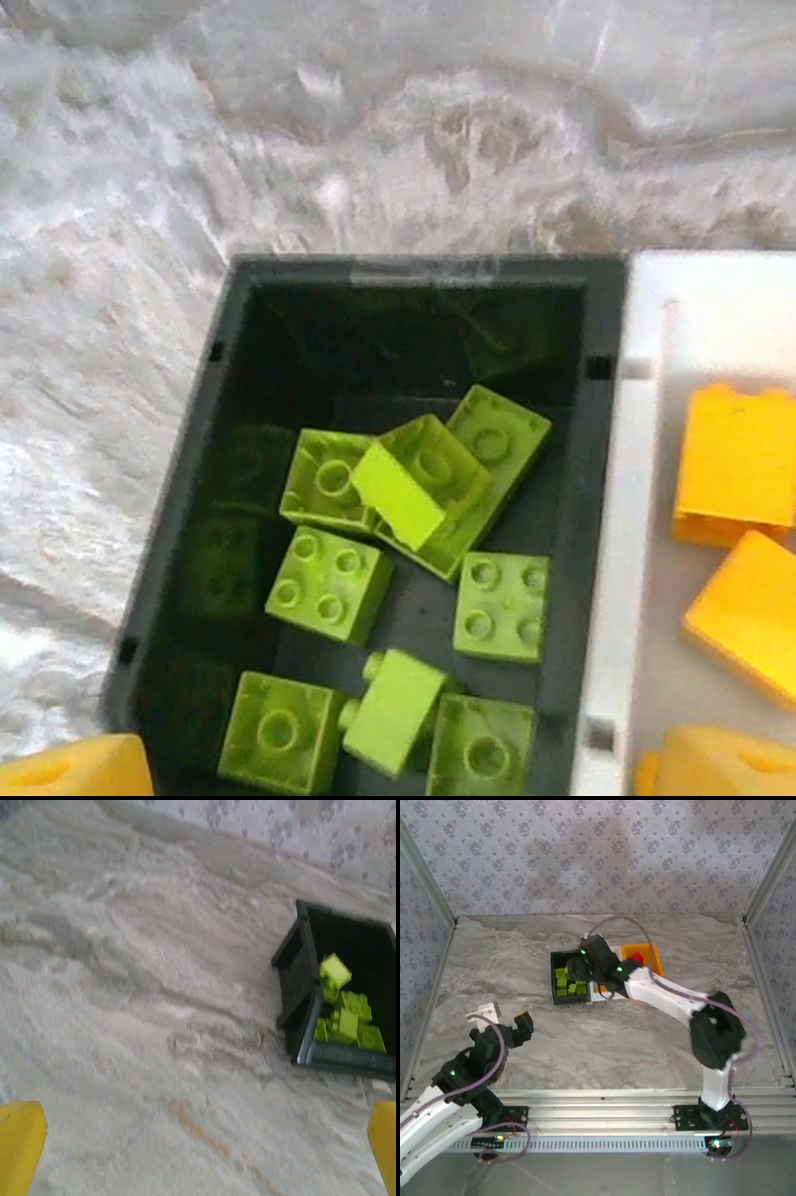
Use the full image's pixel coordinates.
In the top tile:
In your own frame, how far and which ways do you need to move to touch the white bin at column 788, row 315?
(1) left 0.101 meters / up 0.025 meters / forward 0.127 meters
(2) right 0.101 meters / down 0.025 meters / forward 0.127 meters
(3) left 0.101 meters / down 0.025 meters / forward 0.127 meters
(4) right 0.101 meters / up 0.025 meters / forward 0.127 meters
4
